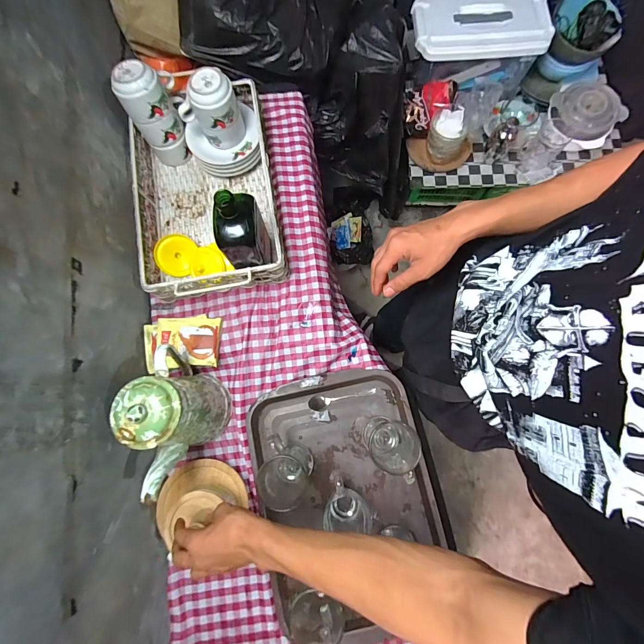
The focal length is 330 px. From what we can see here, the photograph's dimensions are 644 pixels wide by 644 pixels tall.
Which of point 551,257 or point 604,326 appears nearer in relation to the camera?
point 604,326

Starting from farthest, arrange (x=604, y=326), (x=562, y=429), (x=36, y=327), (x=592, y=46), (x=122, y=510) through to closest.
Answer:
(x=592, y=46) > (x=122, y=510) > (x=36, y=327) > (x=562, y=429) > (x=604, y=326)

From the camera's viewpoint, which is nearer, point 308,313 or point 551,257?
point 551,257

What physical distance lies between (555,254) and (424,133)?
887mm

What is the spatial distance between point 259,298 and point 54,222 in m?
0.32

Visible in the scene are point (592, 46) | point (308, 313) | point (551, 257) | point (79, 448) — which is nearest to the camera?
point (551, 257)

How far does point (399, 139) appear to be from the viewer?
1060 millimetres

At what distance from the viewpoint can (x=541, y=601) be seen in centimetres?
22.7

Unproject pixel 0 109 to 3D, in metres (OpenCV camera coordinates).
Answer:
(-0.367, -0.242, 0.380)

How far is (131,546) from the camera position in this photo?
0.49 meters

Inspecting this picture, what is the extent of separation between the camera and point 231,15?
24.09 inches

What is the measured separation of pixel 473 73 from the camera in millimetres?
1011

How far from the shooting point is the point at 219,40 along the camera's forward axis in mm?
637

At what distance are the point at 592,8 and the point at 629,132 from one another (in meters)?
0.71

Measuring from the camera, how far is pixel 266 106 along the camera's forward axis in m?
0.72

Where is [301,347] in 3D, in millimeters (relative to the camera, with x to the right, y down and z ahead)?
(-38, 49, 631)

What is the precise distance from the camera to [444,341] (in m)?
0.45

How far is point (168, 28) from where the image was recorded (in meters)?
0.69

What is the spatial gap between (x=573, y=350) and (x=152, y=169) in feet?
2.55

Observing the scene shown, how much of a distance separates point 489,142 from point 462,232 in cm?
82.8

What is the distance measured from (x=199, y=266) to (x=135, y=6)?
52.6 centimetres

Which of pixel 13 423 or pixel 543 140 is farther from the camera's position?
pixel 543 140

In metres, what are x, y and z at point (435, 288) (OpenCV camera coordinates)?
(0.159, -0.047, 0.468)
